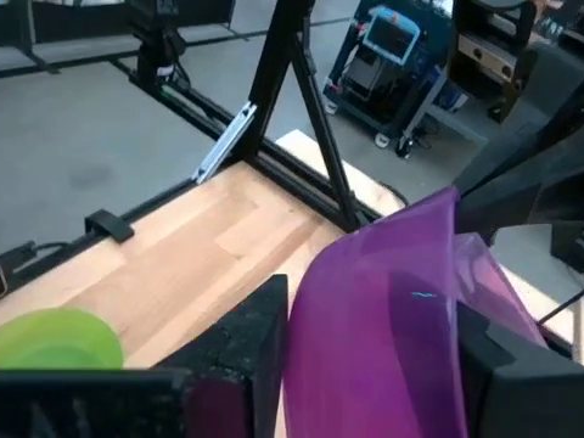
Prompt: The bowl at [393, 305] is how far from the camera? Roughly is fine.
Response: 0.08 metres

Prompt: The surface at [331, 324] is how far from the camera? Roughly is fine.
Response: 0.09 metres

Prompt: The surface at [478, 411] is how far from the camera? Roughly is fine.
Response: 0.06 metres

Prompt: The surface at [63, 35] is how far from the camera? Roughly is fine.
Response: 2.12 metres

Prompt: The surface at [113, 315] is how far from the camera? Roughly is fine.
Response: 0.43 metres

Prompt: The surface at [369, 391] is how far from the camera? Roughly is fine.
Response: 0.08 metres

